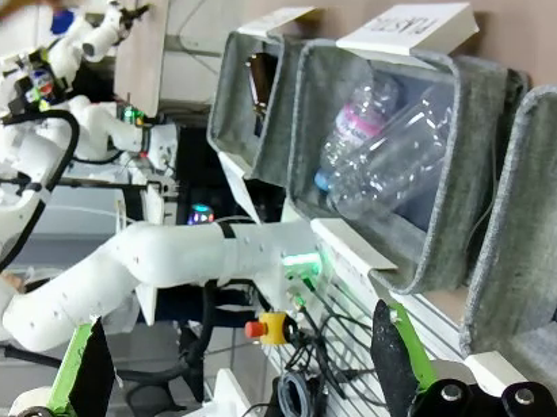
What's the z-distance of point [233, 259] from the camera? ~95.5 centimeters
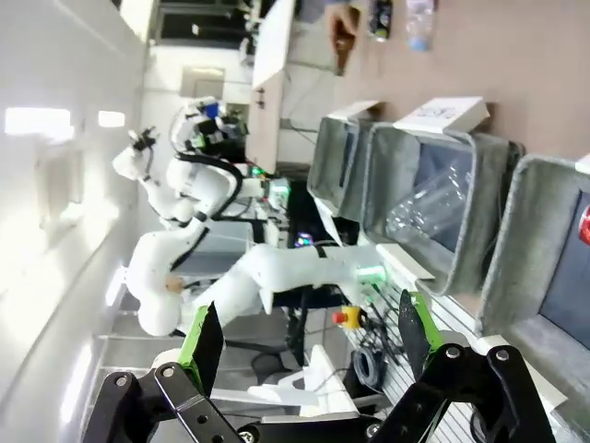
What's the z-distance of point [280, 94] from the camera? ~179.8 centimeters
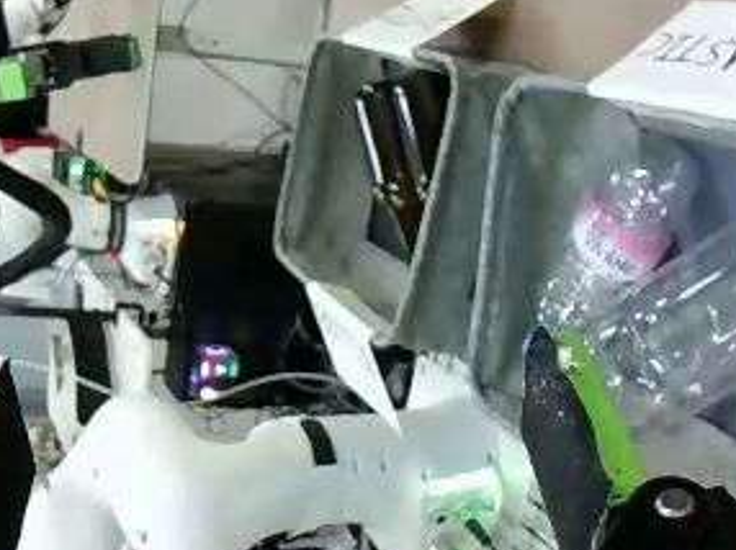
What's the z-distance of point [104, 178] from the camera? ~201.1 centimeters
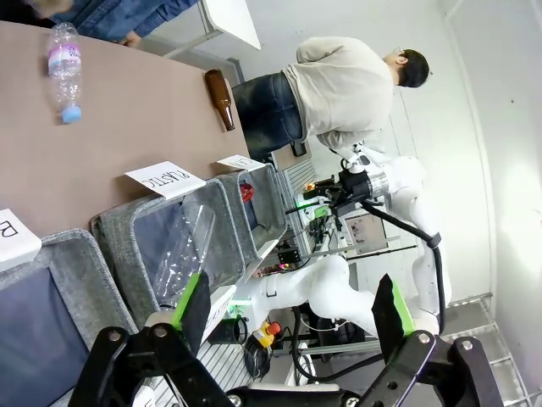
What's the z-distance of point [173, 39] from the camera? ~237.7 centimeters
